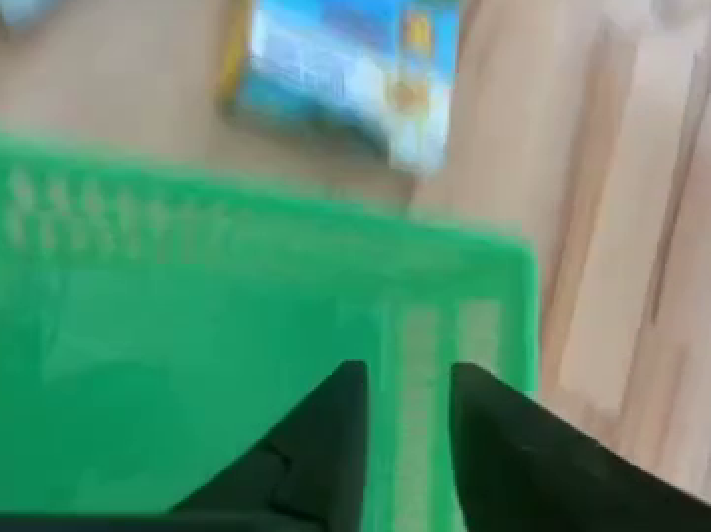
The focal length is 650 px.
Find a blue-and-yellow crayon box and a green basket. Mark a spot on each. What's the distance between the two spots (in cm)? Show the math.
Blue-and-yellow crayon box: at (348, 16), depth ≈ 19.7 cm
Green basket: at (118, 290), depth ≈ 18.1 cm
Gap in the image plane ≈ 10.5 cm
Depth gap = 19.7 − 18.1 = 1.6 cm
Straight-line distance = √(gap in the image plane² + depth gap²) = √(10.5² + 1.6²) = 10.6 cm
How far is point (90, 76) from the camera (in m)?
0.18
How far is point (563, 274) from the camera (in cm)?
27.4
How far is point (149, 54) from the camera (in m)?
0.19
